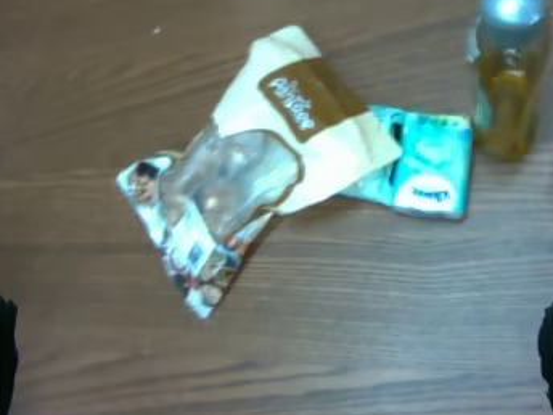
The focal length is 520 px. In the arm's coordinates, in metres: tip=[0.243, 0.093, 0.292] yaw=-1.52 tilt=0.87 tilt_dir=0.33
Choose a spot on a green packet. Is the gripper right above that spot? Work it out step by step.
Green packet: at (418, 184)
Spot straight below the gripper: (429, 343)
Error right in the image ≈ 0.004 m
Error up in the image ≈ 0.108 m
Image right, in the arm's axes = (cos(yaw), sin(yaw)) = (cos(-1.52), sin(-1.52)) = (0.051, -0.999)
Image up, in the arm's axes = (-sin(yaw), cos(yaw)) = (0.999, 0.051)
Move = error right × image right + error up × image up = 0.004 × (0.051, -0.999) + 0.108 × (0.999, 0.051) = (0.108, 0.002) m
New position = tip + move = (0.243, 0.093) + (0.108, 0.002) = (0.351, 0.095) m
Length of the move = √(0.108² + 0.002²) = 0.108 m
Lined up (within 0.02 m)? 0.108 ≥ 0.02, so no
